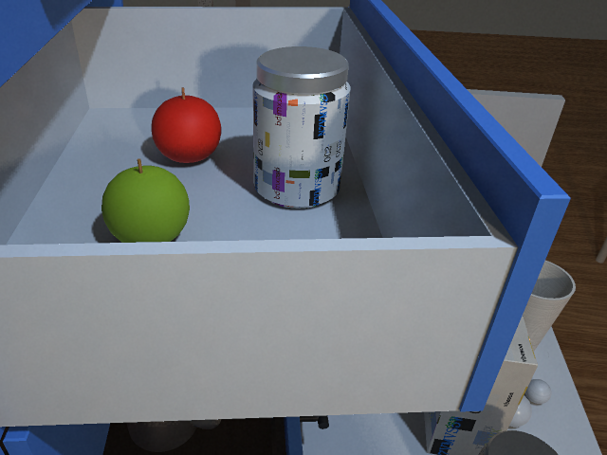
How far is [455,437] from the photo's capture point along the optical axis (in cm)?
55.7

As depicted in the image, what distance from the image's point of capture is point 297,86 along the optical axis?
362 mm

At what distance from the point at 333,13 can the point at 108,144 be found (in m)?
0.269

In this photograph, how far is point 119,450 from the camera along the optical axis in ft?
1.799

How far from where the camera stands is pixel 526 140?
2.787 ft

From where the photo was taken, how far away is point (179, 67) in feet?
1.830

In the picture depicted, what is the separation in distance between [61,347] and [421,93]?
251mm

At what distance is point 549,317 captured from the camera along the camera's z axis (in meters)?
0.651

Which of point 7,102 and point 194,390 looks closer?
point 194,390

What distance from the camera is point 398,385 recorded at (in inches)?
10.32

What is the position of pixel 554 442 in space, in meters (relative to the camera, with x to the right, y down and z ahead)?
(0.284, 0.244, 0.602)

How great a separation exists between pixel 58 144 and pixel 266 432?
377 millimetres

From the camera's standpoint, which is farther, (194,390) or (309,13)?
(309,13)

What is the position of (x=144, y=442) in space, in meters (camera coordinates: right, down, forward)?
(-0.170, 0.230, 0.542)

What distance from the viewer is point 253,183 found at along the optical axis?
0.455 m

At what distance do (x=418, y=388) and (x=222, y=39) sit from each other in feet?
1.389

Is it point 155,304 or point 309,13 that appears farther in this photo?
point 309,13
